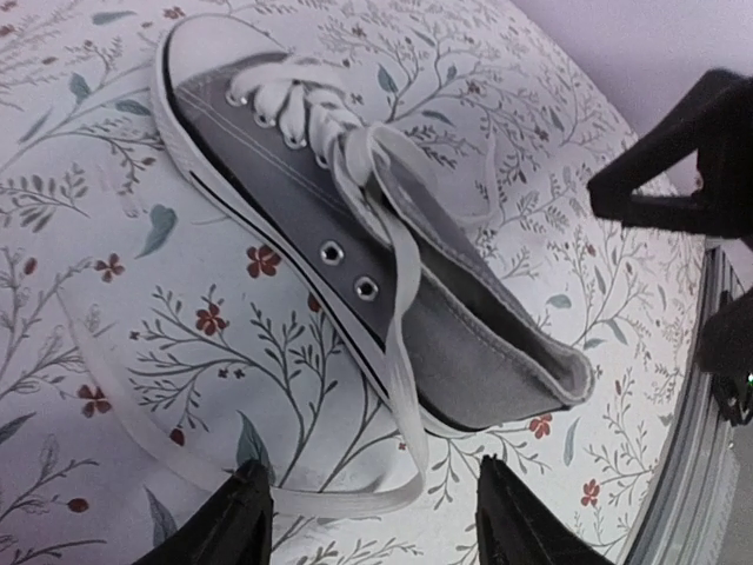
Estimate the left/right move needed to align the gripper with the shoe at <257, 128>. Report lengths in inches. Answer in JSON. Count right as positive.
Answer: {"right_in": -1.8}
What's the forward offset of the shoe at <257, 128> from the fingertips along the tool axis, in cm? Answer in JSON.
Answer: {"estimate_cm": 9.5}
